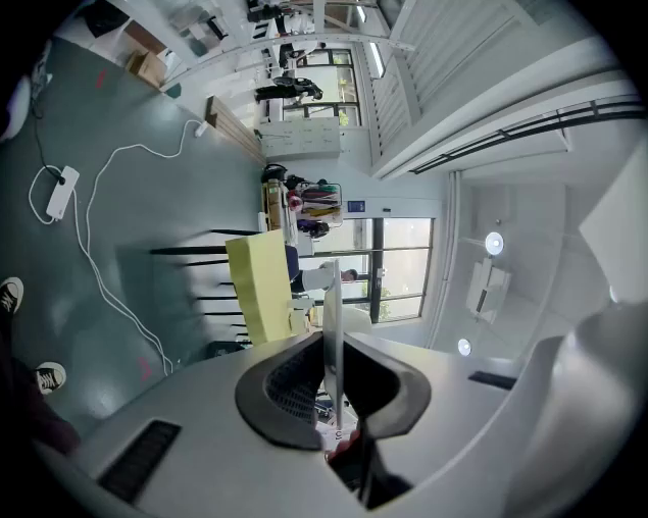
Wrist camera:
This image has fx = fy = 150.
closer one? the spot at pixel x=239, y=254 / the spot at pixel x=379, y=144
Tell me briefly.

the spot at pixel x=239, y=254

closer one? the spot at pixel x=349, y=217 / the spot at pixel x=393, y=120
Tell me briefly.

the spot at pixel x=393, y=120

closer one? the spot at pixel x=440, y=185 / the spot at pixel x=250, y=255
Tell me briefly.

the spot at pixel x=250, y=255

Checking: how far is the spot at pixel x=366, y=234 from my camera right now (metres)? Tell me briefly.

I'd estimate 4.22 meters.

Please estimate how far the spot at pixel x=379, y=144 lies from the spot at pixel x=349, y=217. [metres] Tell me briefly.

Around 2.06 meters, point to point.

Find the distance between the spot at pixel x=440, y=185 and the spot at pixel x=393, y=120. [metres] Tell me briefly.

Approximately 2.35 meters.

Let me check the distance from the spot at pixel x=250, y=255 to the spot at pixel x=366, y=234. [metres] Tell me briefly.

Looks like 3.90 meters.

